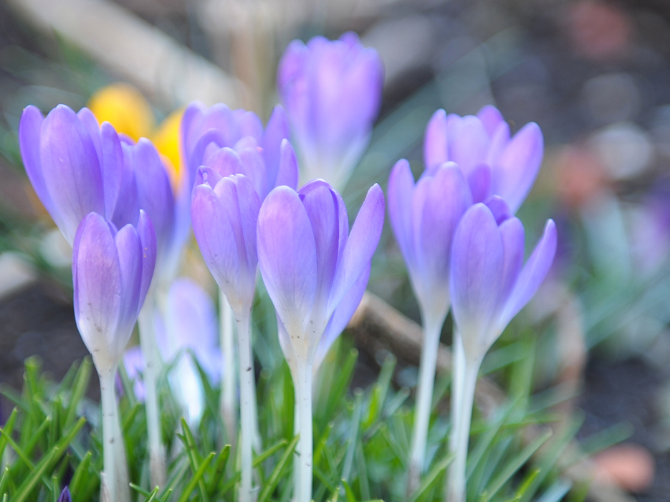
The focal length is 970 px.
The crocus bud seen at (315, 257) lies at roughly 0.205 meters from the camera.
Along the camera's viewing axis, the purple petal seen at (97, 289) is 0.208 meters out.
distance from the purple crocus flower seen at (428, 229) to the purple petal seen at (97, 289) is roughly 0.078 meters
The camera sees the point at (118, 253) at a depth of 0.207 meters.
